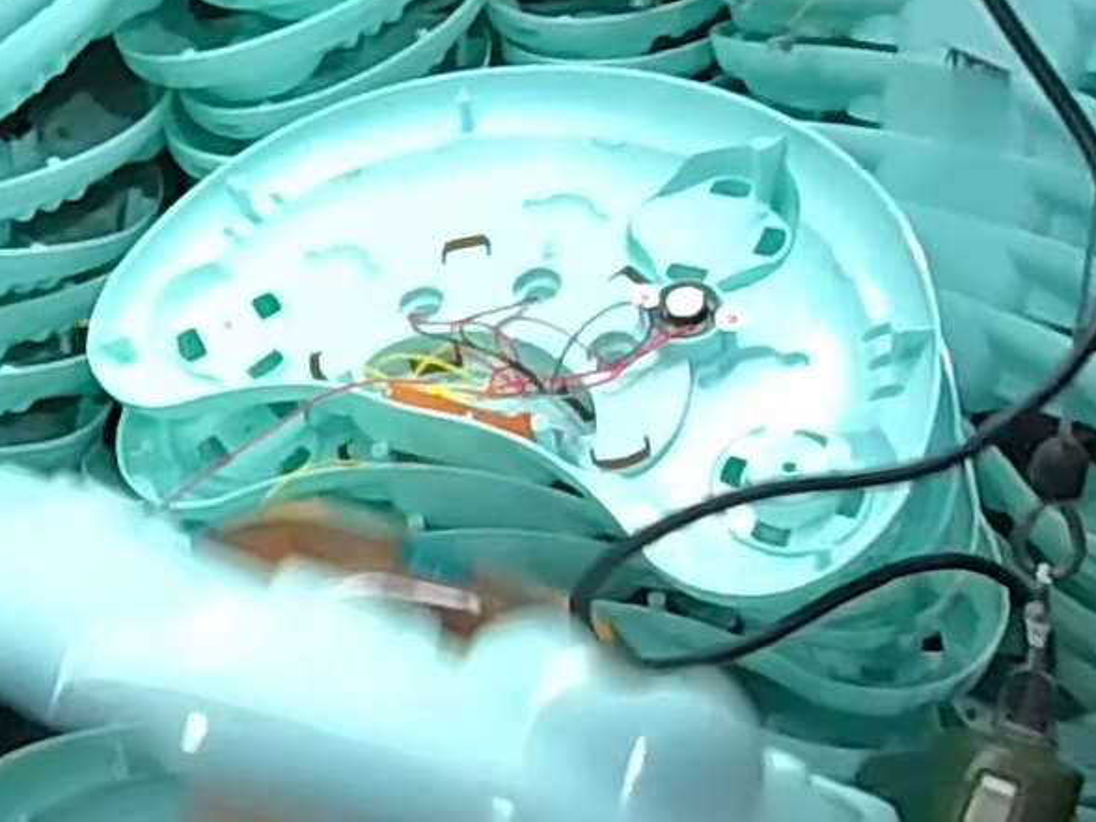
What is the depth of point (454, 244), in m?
0.503
